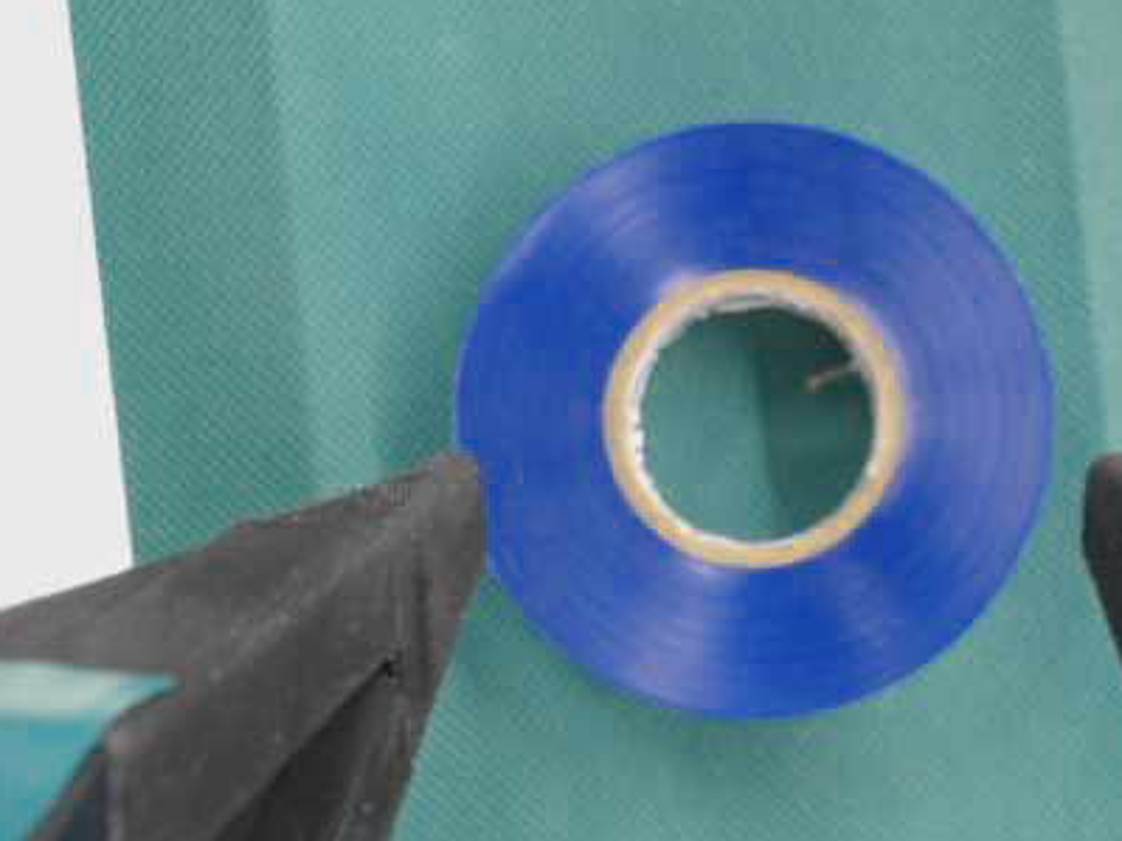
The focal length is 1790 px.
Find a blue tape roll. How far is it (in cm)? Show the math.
Pixel: (777, 201)
Opposite edges: (459, 420), (1050, 420)
Span in pixels = 1050 - 459 = 591 px
Physical span ≈ 7.3 cm
Distance from the camera = focal length * physical span / span in pixels = 1790 * 7.3 / 591 = 22.1 cm
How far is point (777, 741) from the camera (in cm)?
23.8
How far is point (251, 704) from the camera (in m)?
0.119
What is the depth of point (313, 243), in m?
0.242
